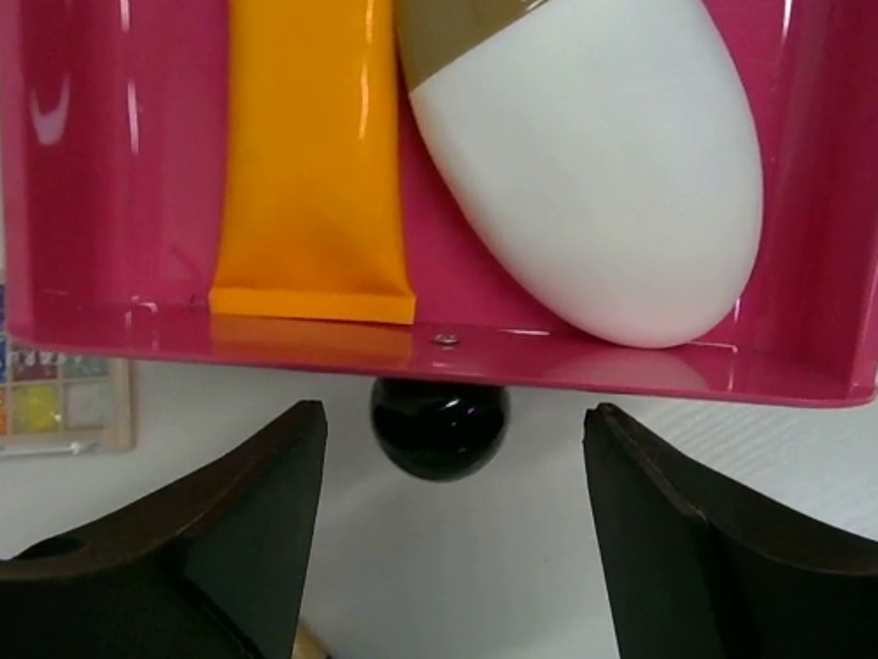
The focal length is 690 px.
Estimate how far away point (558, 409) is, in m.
0.260
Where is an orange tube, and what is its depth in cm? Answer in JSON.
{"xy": [311, 232], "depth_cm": 15.0}
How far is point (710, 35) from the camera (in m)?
0.135
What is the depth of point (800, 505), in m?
0.257
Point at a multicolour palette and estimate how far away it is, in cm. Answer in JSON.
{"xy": [11, 398], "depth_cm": 25.6}
